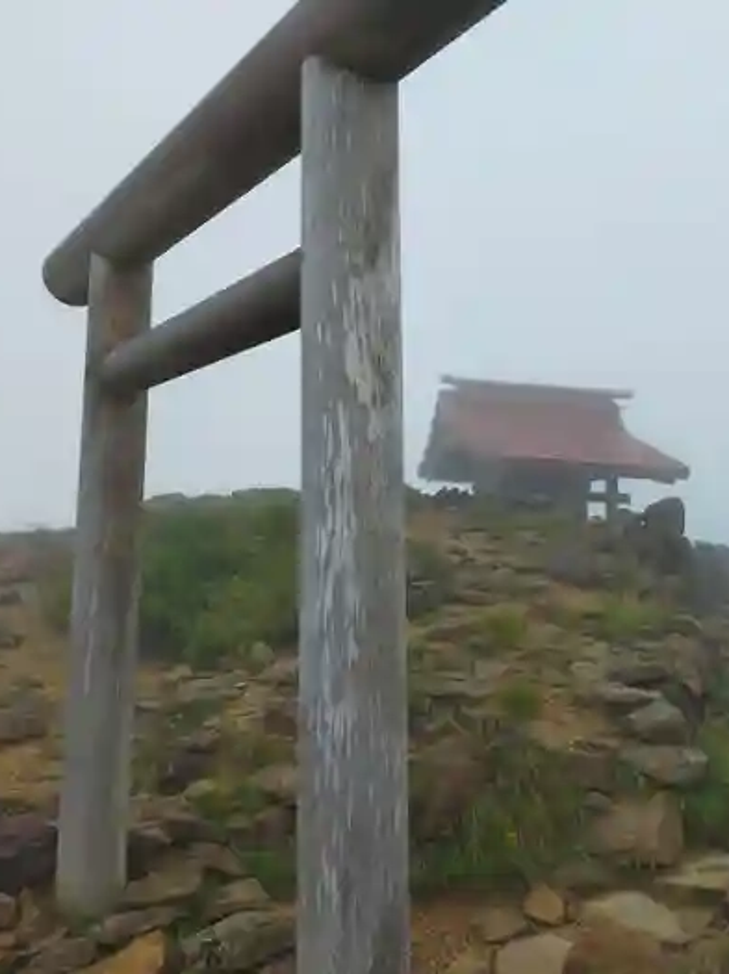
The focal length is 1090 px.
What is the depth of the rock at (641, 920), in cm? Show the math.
Endpoints: (582, 907), (688, 936)
Real size ~ 30.1 cm
Size in pixels = sqrt((688 - 582)**2 + (936 - 907)**2) = 110 px
Depth = focal length * real size / size in pixels = 1090 * 30.1 / 110 = 298.3 cm
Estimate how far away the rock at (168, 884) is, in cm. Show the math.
Endpoints: (124, 907), (199, 861)
Real size ~ 24.2 cm
Size in pixels = sqrt((199 - 124)**2 + (907 - 861)**2) = 88 px
Depth = focal length * real size / size in pixels = 1090 * 24.2 / 88 = 299.8 cm
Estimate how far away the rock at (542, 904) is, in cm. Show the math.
Endpoints: (522, 904), (567, 904)
Real size ~ 12.6 cm
Size in pixels = 567 - 522 = 45 px
Depth = focal length * real size / size in pixels = 1090 * 12.6 / 45 = 305.2 cm
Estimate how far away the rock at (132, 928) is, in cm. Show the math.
Endpoints: (95, 940), (179, 907)
Real size ~ 23.2 cm
Size in pixels = sqrt((179 - 95)**2 + (940 - 907)**2) = 90 px
Depth = focal length * real size / size in pixels = 1090 * 23.2 / 90 = 281.0 cm
